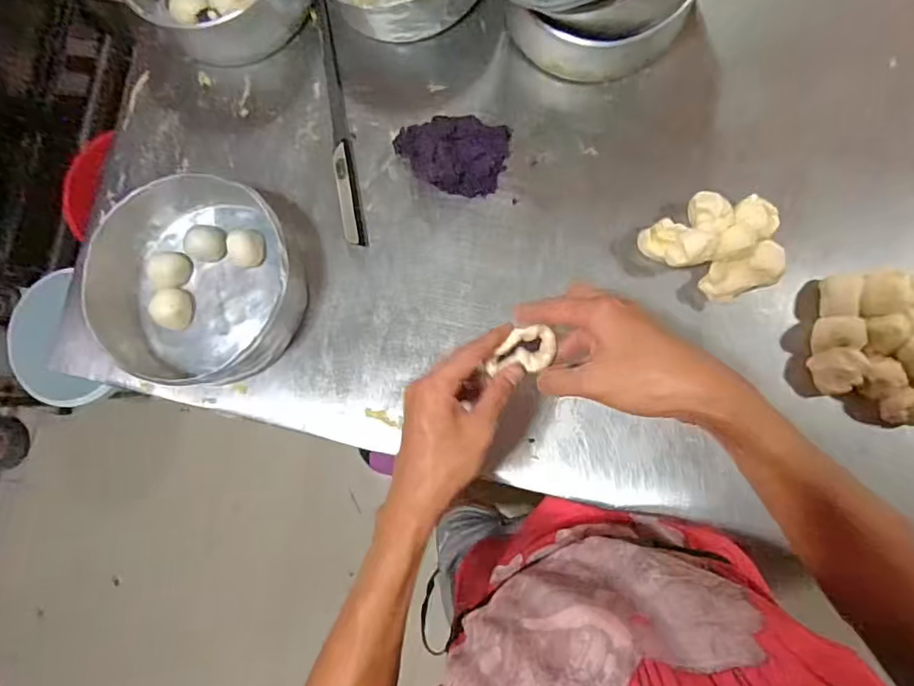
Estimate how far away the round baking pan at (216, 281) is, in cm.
57.1
